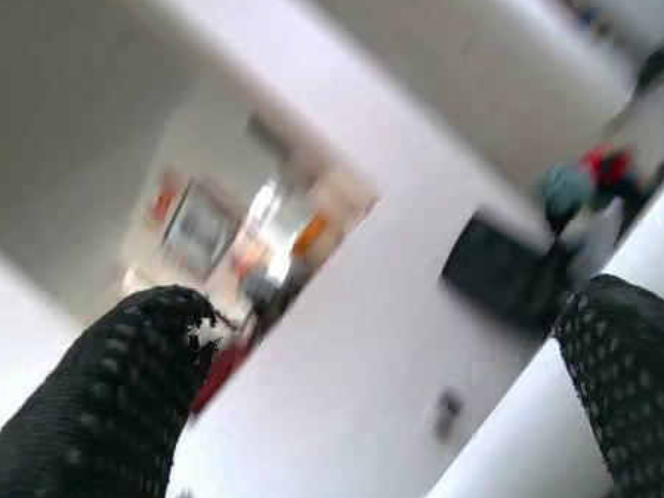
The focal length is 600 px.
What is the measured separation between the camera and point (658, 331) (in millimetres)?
77

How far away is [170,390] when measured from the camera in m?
0.083

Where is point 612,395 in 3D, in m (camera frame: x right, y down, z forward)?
(0.040, 0.021, 0.084)

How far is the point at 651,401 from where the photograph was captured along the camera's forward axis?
7.5cm

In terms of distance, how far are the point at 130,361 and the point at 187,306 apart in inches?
0.62

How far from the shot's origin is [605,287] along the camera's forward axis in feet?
0.305

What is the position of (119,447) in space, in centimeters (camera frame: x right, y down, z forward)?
(-2.4, 2.3, 6.8)

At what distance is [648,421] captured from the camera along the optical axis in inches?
2.96

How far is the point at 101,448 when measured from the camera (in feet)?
0.214

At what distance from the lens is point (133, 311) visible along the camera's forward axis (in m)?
0.081

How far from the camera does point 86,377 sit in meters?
0.071

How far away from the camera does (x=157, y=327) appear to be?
0.083 meters

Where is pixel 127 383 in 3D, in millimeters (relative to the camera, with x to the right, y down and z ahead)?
(-25, 17, 74)
